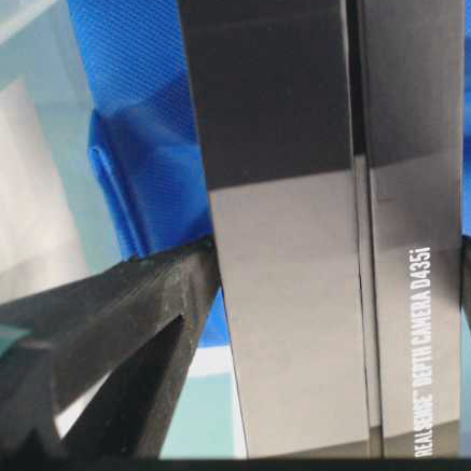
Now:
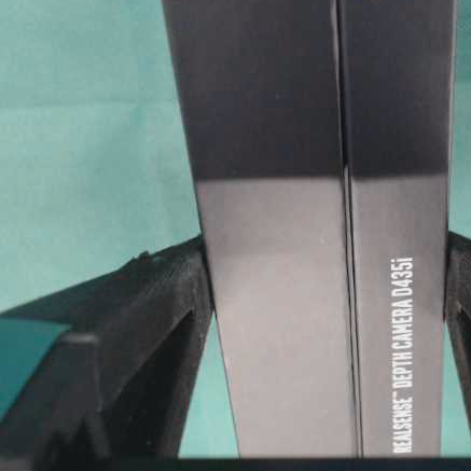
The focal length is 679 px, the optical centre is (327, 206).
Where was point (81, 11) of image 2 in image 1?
out of view
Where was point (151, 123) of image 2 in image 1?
out of view
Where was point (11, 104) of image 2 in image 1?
out of view
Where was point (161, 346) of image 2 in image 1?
on the gripper
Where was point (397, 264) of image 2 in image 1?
moved
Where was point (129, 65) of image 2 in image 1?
out of view
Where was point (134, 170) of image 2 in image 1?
out of view
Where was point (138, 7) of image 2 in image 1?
out of view
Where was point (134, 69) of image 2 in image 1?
out of view
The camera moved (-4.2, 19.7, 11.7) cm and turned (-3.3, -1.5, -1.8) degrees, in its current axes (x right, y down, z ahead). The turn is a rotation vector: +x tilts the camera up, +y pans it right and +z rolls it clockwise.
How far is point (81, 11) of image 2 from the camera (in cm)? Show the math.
Same point in image 1: out of view, so can't triangulate
Estimated depth ≈ 22.1 cm
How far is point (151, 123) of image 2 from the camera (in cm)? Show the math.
Same point in image 1: out of view, so can't triangulate
Estimated depth ≈ 24.1 cm
